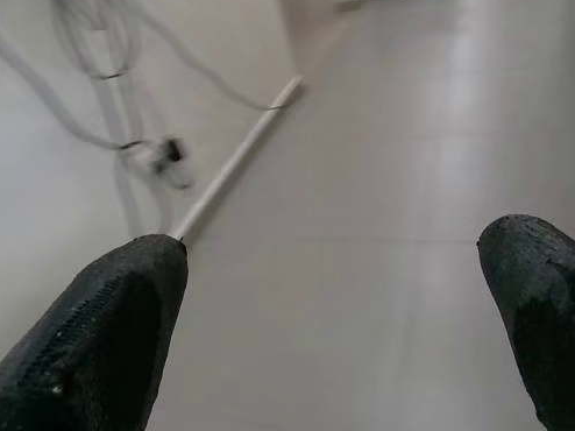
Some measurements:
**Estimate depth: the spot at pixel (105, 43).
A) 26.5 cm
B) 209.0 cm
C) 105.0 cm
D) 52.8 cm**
C

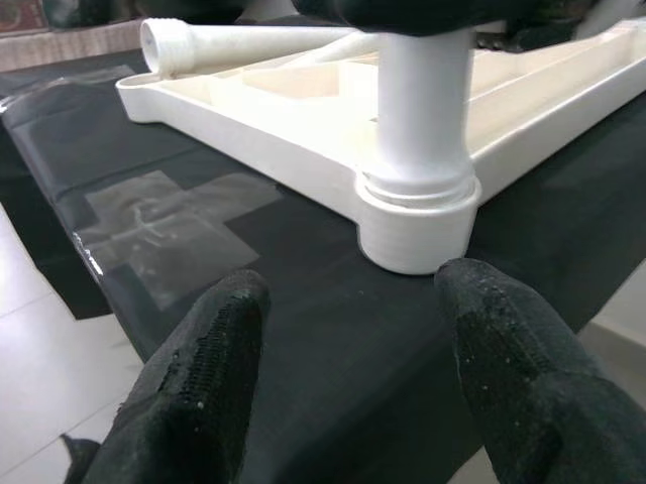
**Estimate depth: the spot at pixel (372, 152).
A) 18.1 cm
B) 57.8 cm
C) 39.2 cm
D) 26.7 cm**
A

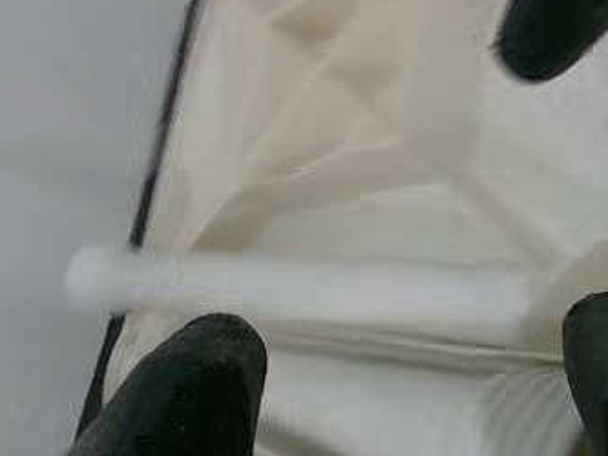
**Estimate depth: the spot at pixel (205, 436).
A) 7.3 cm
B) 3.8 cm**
A

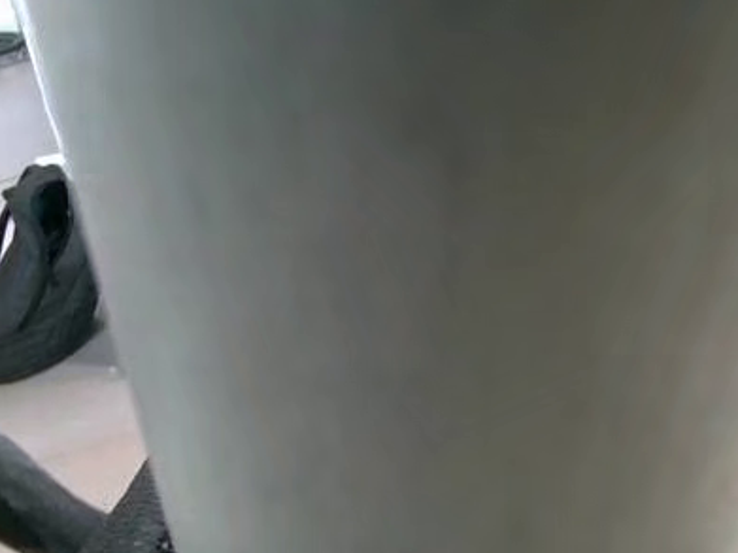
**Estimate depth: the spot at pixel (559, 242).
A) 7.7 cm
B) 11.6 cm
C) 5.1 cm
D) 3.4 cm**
C

